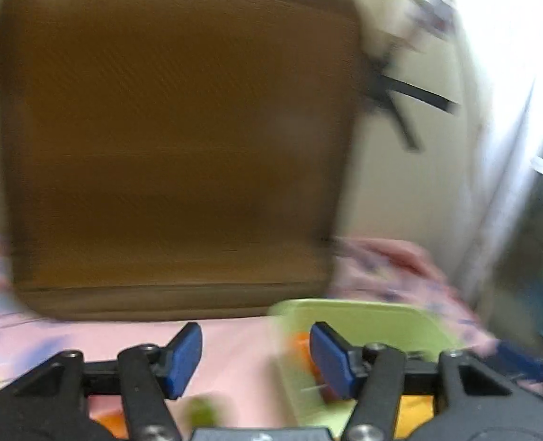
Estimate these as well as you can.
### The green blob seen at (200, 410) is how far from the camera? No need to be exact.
195 millimetres.

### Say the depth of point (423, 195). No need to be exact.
505 millimetres.

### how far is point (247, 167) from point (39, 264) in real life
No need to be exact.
236 millimetres.

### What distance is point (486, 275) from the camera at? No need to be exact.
538 millimetres.

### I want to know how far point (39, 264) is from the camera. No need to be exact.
298 millimetres.

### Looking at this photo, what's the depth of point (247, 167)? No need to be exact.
351 millimetres.

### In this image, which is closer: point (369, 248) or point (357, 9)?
Point (357, 9).

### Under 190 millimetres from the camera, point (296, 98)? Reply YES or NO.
NO.

